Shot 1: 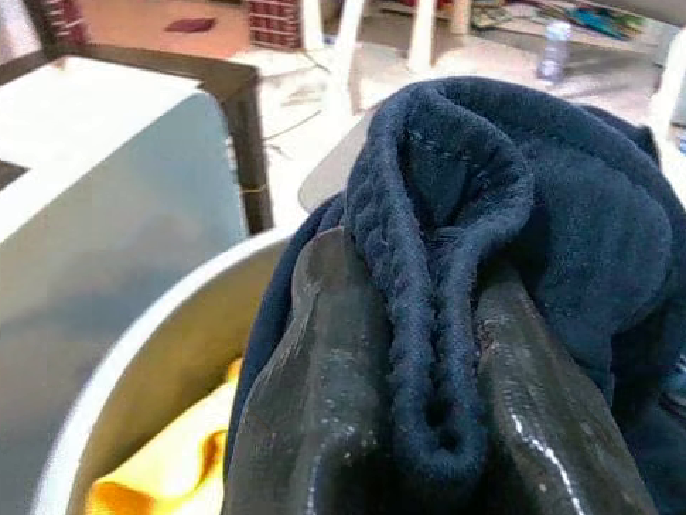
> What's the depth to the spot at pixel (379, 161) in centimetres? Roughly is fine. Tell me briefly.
Maybe 8cm.
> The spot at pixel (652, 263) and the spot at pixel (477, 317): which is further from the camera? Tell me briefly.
Farther: the spot at pixel (652, 263)
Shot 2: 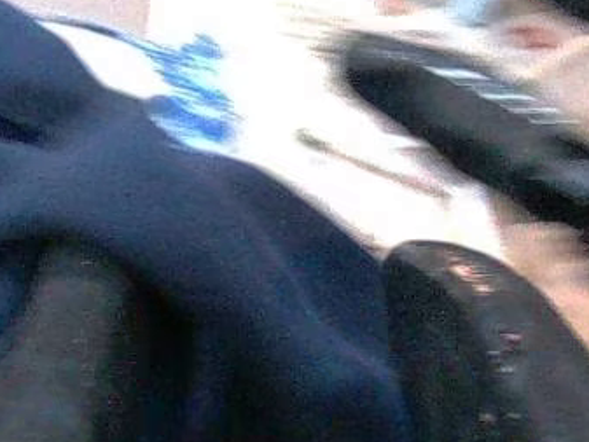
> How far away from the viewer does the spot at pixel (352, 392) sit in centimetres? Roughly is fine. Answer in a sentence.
It's roughly 9cm from the lens.
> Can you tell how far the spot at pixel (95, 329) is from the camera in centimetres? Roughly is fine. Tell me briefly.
About 7cm.
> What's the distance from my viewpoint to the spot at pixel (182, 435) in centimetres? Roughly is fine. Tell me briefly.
Looks like 8cm.
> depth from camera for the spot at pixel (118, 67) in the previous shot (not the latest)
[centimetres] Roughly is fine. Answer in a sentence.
The spot at pixel (118, 67) in the previous shot (not the latest) sits about 87cm away.
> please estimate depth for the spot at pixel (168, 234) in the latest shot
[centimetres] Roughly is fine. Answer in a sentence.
It's about 8cm away.
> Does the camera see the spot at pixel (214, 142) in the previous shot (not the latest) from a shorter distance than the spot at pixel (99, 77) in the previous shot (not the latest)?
yes
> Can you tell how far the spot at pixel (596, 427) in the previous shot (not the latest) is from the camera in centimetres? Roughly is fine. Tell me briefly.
6cm.
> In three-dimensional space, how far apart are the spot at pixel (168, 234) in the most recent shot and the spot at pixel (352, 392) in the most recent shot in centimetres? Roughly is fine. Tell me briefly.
3cm
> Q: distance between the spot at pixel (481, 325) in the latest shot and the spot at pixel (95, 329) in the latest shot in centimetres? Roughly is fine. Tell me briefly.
4cm or so.
